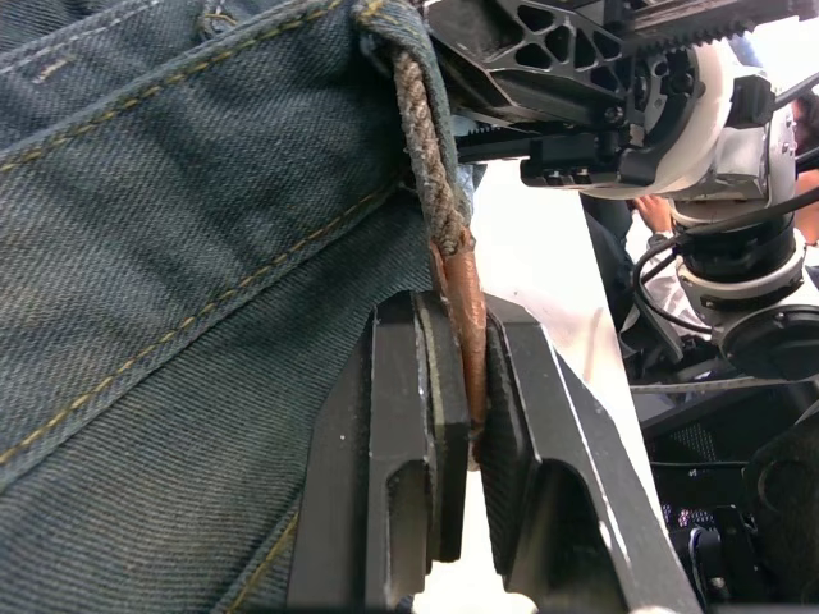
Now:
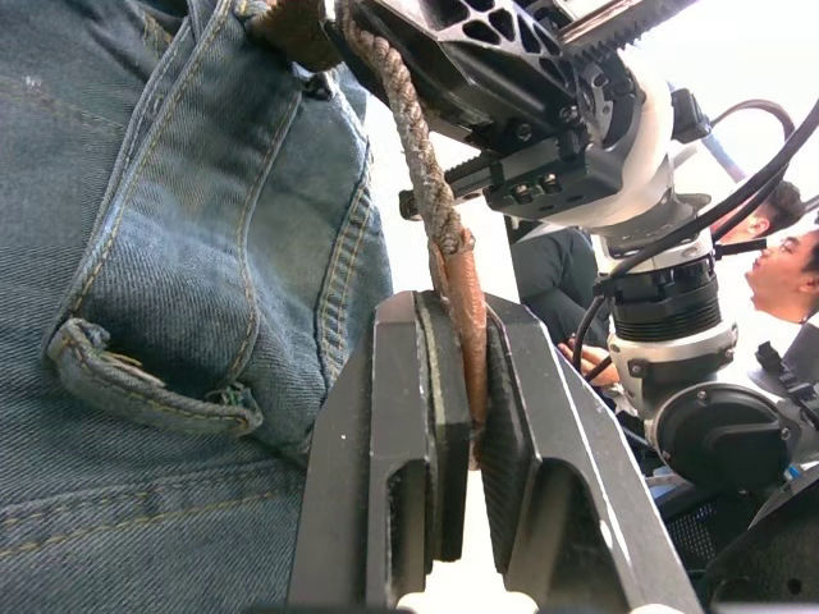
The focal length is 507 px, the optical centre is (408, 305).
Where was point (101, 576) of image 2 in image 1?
hidden
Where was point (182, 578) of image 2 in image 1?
hidden
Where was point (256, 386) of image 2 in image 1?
hidden
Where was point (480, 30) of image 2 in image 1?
moved
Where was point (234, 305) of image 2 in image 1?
hidden
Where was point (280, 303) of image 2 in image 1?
hidden
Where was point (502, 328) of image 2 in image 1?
on the gripper
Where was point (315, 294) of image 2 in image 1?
hidden
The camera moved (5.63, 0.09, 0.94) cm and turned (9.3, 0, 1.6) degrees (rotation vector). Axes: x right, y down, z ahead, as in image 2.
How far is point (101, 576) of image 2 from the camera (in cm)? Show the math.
In image 1: hidden, so can't triangulate
Depth ≈ 10.7 cm
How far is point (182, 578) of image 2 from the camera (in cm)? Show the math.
In image 1: hidden, so can't triangulate
Depth ≈ 11.9 cm
